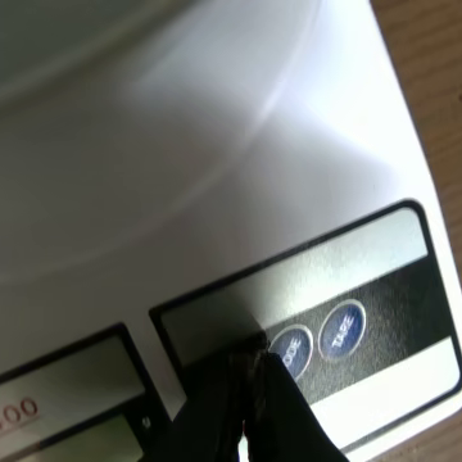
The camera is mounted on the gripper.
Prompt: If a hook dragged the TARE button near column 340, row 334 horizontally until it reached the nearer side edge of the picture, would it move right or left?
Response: right

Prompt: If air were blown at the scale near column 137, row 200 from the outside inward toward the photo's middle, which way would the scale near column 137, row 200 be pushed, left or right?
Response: right

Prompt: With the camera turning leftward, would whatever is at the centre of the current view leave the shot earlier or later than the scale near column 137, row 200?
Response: earlier

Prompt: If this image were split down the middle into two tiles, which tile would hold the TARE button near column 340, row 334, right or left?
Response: right

